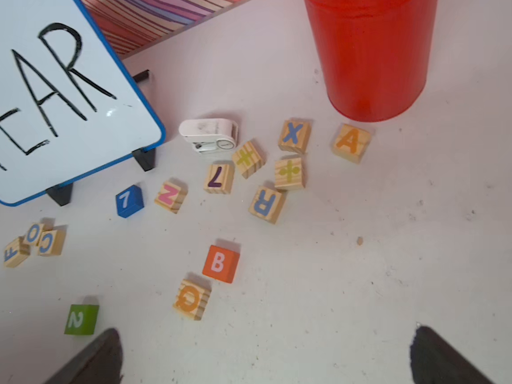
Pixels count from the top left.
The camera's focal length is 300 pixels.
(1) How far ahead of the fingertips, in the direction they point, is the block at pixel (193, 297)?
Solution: 16.1 centimeters
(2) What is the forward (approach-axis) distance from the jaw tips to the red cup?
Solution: 18.3 centimeters
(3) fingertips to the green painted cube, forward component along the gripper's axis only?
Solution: 18.1 centimeters
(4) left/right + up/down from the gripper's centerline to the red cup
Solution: right by 7.3 centimeters, up by 8.3 centimeters
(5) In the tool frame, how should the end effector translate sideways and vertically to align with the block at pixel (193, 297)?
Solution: left by 8.1 centimeters, down by 15.8 centimeters
